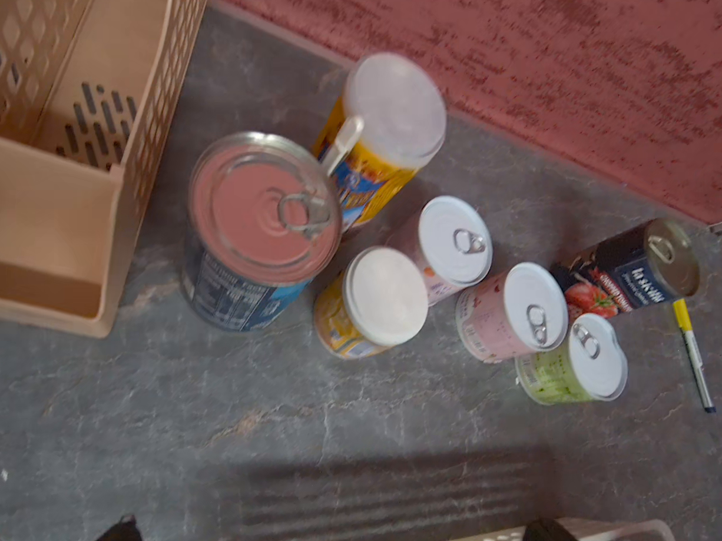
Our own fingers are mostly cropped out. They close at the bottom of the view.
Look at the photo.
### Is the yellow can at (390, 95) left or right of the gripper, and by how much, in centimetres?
Right by 3.3 centimetres.

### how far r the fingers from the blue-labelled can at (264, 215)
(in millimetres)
164 millimetres.

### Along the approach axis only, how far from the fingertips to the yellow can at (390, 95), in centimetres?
19.3 centimetres.

